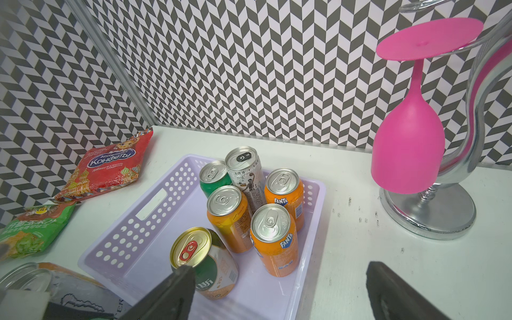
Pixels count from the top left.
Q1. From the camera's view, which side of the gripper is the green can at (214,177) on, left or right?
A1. Left.

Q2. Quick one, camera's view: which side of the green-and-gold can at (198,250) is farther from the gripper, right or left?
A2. Left.

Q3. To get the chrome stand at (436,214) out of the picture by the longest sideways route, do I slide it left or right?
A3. Left.

